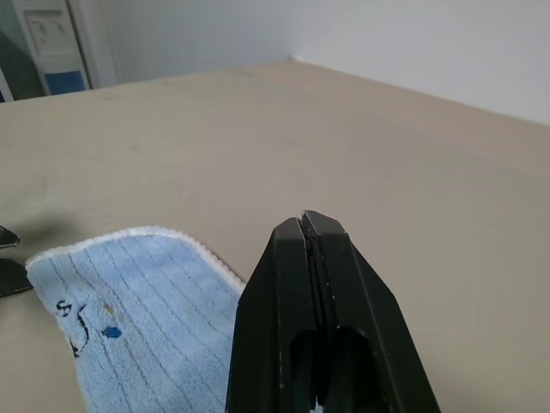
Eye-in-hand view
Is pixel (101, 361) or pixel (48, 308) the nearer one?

pixel (101, 361)

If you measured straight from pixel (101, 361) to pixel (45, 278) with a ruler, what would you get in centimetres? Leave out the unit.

8.9

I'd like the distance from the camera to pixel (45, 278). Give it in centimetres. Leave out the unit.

23.6

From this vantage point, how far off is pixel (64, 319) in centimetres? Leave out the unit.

21.1

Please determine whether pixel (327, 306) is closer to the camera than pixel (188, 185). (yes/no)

Yes.

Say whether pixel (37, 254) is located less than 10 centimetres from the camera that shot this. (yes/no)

No.

